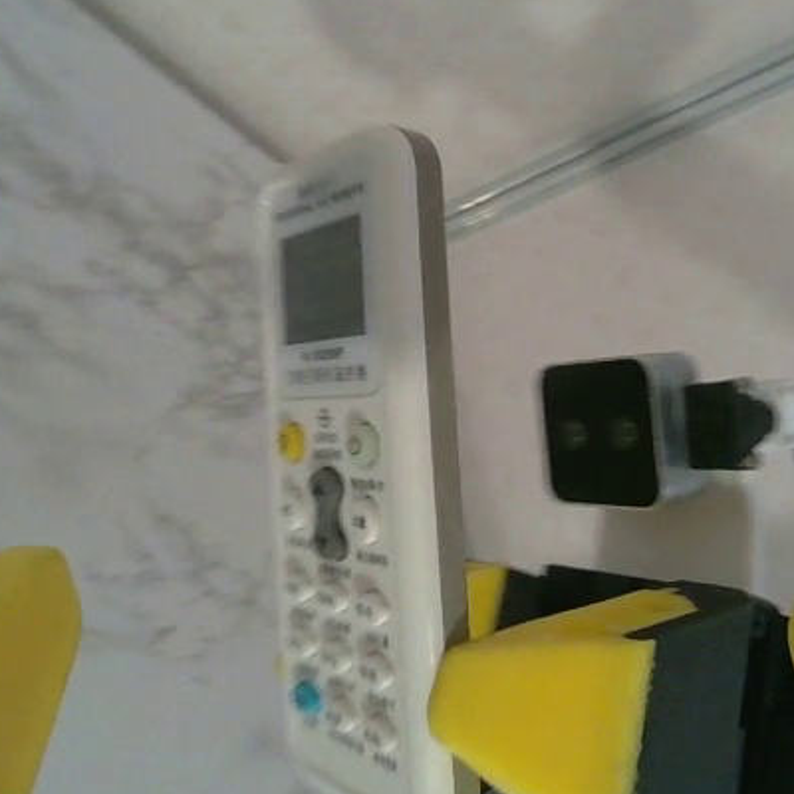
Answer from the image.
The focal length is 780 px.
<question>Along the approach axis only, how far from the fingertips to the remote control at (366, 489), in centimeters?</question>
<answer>4.4 centimeters</answer>
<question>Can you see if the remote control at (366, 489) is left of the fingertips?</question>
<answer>yes</answer>
